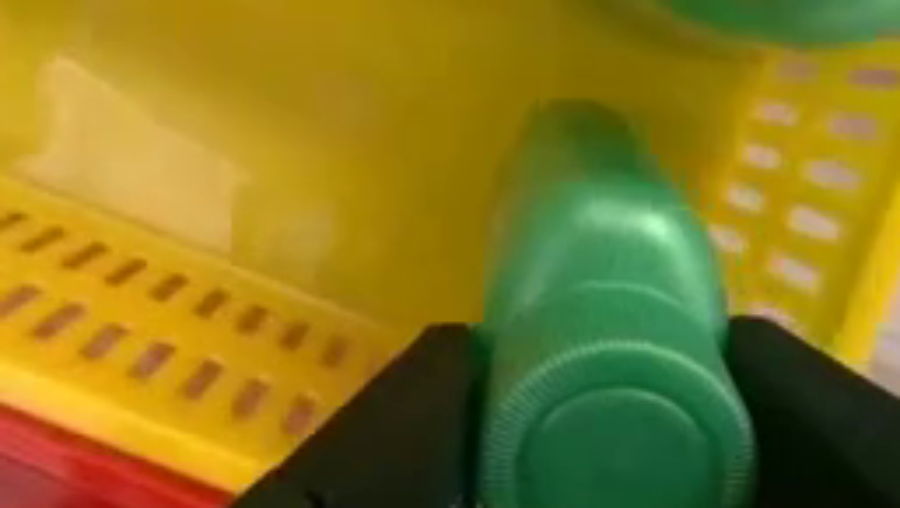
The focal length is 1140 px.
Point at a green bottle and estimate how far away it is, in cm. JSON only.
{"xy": [618, 436], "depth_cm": 8.4}
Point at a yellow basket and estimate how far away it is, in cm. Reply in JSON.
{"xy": [113, 26], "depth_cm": 19.0}
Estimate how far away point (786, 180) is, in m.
0.166
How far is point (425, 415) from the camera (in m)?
0.083
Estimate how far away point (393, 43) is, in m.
0.192
